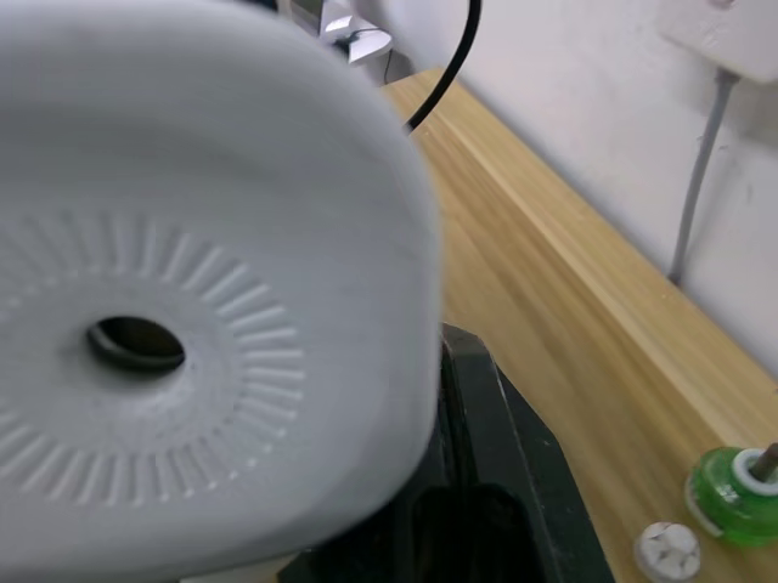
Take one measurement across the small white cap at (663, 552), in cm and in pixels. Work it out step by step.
True size ≈ 3.3 cm
Edges: (635, 552), (700, 552)
Size in the image = 700 - 635 = 65 px
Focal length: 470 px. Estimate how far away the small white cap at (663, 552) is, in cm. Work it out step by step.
Depth = focal length · true size / size in the image = 470 · 3.3 / 65 = 23.9 cm
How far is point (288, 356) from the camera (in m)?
0.055
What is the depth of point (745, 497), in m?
0.255
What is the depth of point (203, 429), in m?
0.060
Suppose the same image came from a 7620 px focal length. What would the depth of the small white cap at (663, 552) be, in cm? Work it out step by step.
Depth = focal length · true size / size in the image = 7620 · 3.3 / 65 = 386.9 cm
